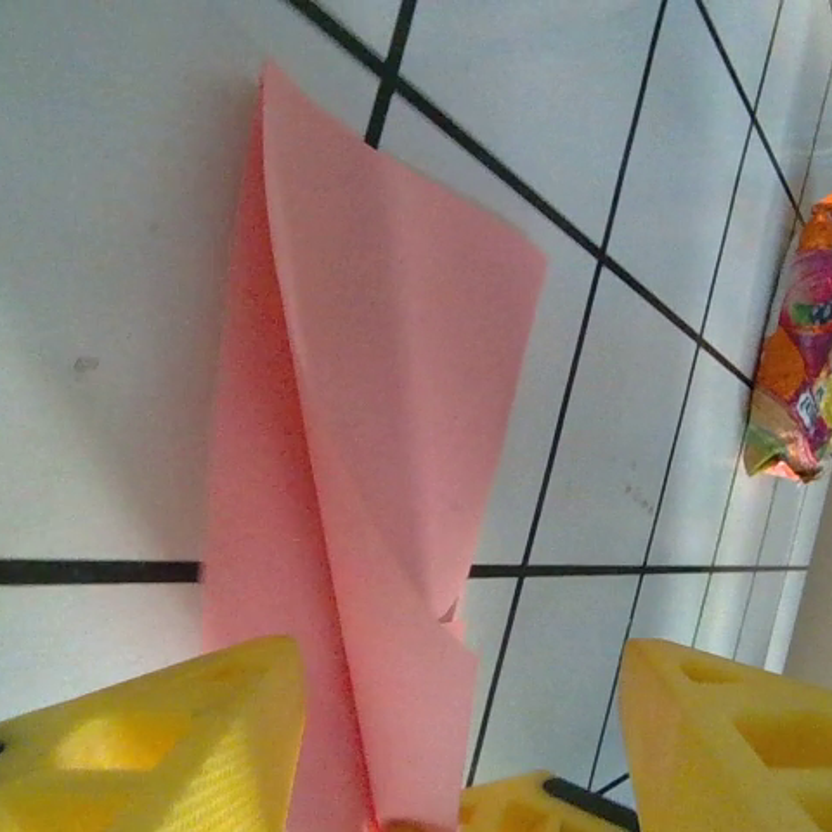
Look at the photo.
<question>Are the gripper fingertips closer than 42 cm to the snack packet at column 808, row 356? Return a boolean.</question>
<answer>True</answer>
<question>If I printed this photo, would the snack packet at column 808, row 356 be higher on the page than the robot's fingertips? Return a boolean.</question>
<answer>True</answer>
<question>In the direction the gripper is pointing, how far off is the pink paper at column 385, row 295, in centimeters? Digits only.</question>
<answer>7.2</answer>
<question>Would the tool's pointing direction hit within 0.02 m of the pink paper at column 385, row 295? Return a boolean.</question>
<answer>False</answer>
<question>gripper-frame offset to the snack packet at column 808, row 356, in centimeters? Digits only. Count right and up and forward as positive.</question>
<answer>[18.0, -5.3, 25.7]</answer>
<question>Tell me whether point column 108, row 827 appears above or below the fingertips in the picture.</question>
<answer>Below</answer>
